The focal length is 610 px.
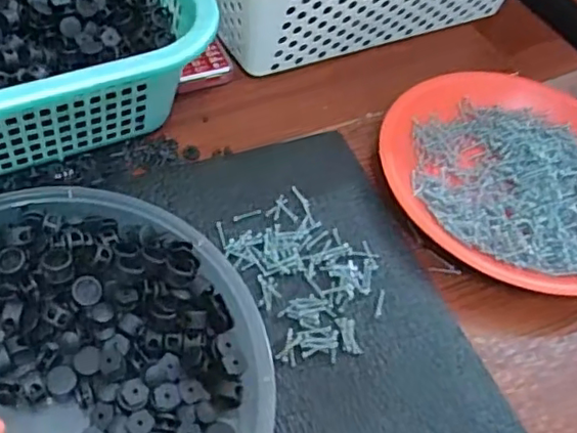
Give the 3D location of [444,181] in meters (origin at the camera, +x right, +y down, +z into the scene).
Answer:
(0.112, -0.026, 0.468)

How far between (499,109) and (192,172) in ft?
0.828

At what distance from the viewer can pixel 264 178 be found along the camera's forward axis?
443 millimetres

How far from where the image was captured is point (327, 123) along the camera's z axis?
50.4 cm

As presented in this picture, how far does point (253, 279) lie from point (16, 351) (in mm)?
147

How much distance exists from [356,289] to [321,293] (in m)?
0.023

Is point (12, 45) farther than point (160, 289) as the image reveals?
Yes

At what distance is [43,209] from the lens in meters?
0.362

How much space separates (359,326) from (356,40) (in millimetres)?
257

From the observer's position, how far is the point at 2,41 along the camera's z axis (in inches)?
15.92

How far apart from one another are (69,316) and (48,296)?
0.020 metres

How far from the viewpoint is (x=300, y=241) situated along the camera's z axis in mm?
412

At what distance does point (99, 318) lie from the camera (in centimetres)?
33.2

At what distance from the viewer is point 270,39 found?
47.9 centimetres

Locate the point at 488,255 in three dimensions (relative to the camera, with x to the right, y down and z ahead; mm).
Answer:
(131, 25, 433)

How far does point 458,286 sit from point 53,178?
285mm

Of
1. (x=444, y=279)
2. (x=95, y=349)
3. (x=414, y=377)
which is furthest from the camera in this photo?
(x=444, y=279)

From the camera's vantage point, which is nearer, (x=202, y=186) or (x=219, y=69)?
(x=202, y=186)

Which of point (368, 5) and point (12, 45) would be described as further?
point (368, 5)

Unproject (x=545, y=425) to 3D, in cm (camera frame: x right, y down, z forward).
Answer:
(14.9, 12.2, 39.4)

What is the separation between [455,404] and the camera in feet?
1.212

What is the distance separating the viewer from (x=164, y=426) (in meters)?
0.325

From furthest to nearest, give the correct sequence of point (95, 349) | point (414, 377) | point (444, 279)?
point (444, 279) → point (414, 377) → point (95, 349)
